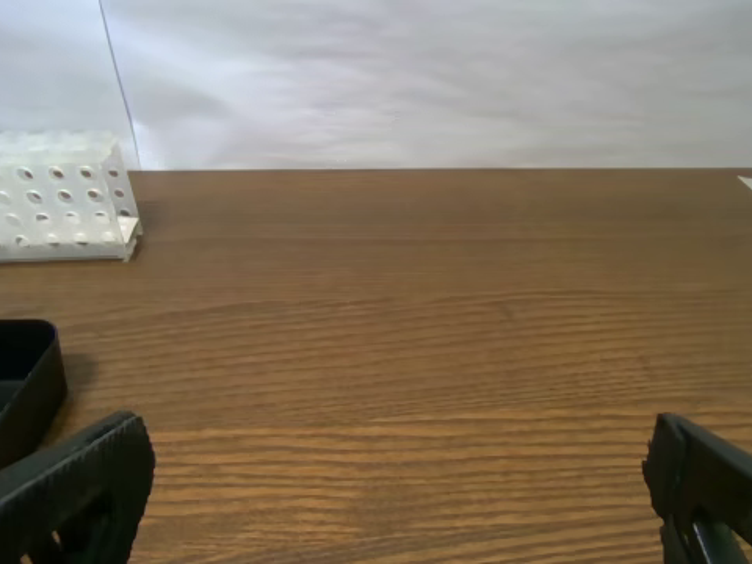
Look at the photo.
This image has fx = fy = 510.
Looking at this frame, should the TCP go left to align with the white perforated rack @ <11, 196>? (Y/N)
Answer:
Y
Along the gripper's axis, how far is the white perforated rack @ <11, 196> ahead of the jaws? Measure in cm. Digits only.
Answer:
27.8
